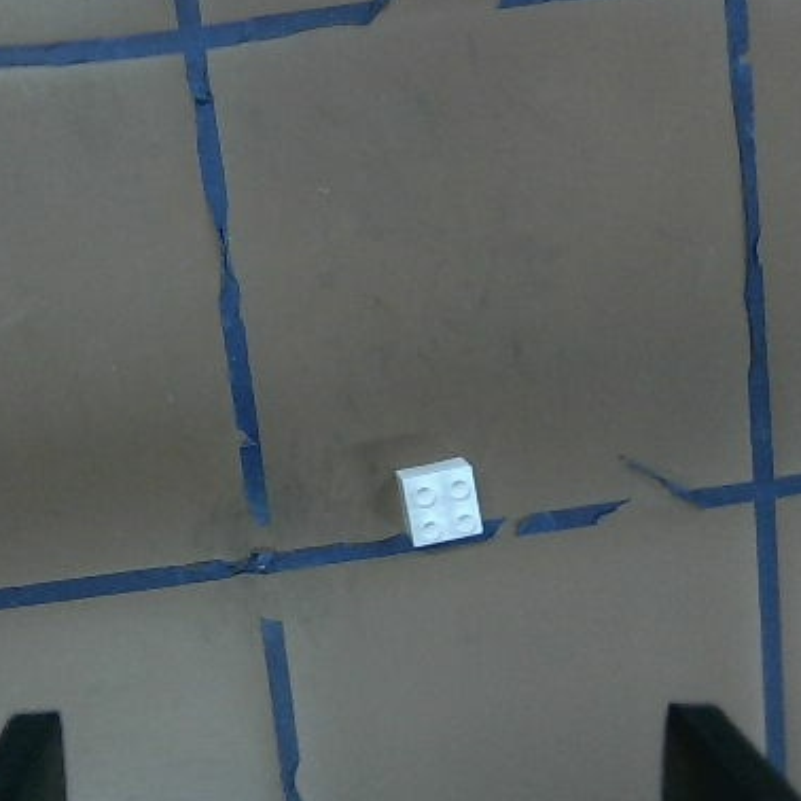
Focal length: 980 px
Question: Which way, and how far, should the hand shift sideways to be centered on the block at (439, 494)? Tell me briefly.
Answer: From here, 0.055m to the right.

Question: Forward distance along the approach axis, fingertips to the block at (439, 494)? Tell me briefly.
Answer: 0.275m forward.

